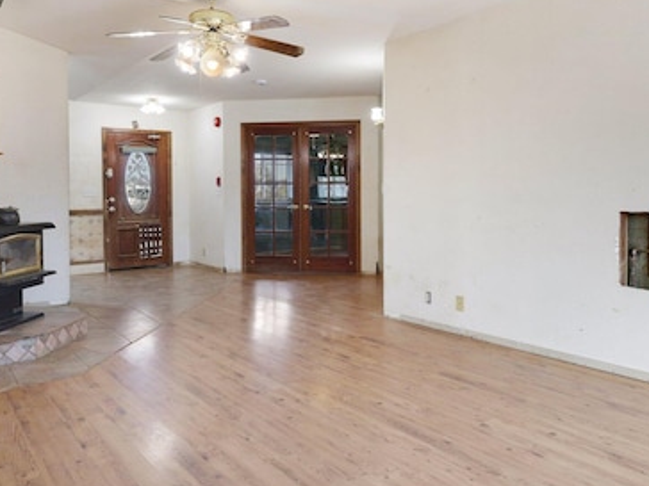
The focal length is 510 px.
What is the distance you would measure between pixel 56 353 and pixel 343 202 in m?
4.62

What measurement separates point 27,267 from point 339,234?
4.44 m

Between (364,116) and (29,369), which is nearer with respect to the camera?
(29,369)

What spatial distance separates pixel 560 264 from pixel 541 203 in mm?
435

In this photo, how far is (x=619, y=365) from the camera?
3.39 metres

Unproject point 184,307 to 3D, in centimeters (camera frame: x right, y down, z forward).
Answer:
(-143, 64, 523)

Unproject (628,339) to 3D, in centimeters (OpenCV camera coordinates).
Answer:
(188, 58, 334)

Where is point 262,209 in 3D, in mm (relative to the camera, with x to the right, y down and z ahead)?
(-929, -522, 7584)

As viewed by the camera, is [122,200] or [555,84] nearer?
[555,84]

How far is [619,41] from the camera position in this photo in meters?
3.20

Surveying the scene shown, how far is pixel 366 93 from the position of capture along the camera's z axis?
705 centimetres

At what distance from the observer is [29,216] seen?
4.64 metres

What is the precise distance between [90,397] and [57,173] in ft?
9.24

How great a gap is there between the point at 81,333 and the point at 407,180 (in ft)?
9.77

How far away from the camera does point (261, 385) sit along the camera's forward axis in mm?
3124

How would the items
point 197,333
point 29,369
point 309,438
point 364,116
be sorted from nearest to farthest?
point 309,438
point 29,369
point 197,333
point 364,116

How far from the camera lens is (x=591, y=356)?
3.51 metres

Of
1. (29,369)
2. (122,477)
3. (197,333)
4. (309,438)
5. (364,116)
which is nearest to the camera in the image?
(122,477)

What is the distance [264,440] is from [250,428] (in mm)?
151

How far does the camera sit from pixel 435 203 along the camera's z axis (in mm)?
4348

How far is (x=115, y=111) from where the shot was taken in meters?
7.47

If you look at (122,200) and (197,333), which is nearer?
(197,333)

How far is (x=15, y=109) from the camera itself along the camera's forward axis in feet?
14.5
